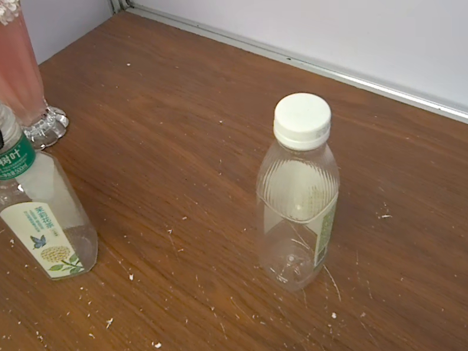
> Pulling a blind down over this picture from the top, which disappears first: the white cap at (300, 111) or the labelled bottle at (300, 180)?
the white cap
> In a coordinate system for this image where y increases upward, would the labelled bottle at (300, 180) get a lower y value than the white cap at (300, 111)?
yes
